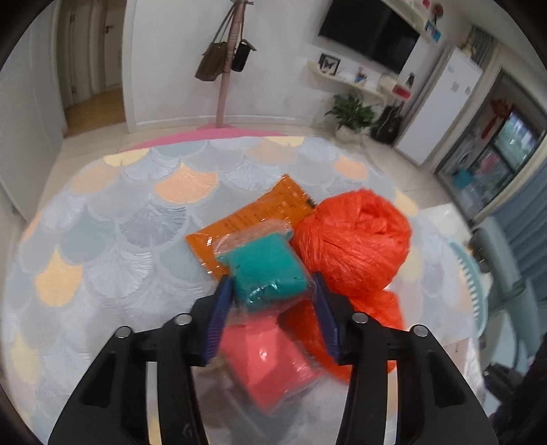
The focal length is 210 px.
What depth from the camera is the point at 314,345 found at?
0.355ft

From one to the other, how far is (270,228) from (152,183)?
0.120 meters

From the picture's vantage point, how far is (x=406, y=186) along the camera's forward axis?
71.53 inches

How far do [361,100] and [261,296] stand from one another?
221.0 cm

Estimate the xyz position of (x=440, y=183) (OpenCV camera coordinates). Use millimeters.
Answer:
(2444, -635, 2324)

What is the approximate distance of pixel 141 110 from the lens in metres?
1.152

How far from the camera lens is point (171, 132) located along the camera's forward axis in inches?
52.51

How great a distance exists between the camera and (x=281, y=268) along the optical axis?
10.7cm

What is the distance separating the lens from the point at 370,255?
12.2cm

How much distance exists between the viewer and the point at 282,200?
0.179 metres

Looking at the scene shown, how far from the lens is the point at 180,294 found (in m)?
0.128

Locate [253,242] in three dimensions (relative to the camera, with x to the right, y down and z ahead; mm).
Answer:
(-12, 9, 123)

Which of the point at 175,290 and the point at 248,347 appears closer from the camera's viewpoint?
the point at 248,347

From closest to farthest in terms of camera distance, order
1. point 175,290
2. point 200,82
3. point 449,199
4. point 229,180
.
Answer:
point 175,290
point 229,180
point 200,82
point 449,199

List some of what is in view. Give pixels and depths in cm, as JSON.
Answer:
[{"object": "coat stand", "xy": [225, 68], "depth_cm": 97.2}, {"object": "pink packet", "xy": [273, 363], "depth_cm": 10.1}, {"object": "flat orange pouch", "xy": [253, 212], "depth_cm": 16.8}, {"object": "scallop-patterned tablecloth", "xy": [119, 223], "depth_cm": 13.9}, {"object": "crumpled orange plastic bag", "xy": [355, 239], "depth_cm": 12.7}]

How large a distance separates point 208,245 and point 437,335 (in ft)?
0.832

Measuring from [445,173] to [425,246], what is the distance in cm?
370.8

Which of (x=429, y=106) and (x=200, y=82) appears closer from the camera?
(x=200, y=82)
